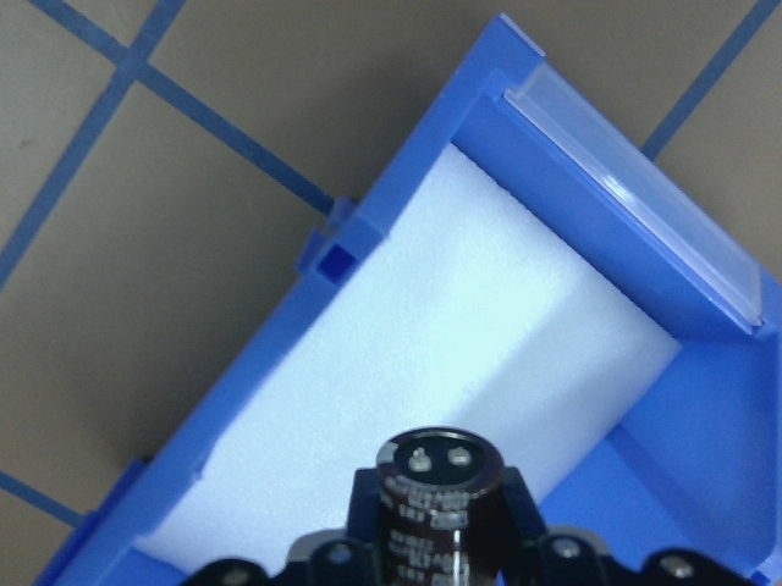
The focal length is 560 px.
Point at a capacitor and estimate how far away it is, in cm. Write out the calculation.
Position in the image: (441, 473)
Endpoints: (379, 506), (501, 506)
Apparent size = 501 − 379 = 122 px
True size ≈ 2.8 cm
Distance from the camera = focal length × true size ÷ apparent size = 560 × 2.8 ÷ 122 = 12.9 cm
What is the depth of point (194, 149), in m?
0.290
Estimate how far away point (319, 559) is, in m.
0.110
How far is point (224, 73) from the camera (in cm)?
28.0
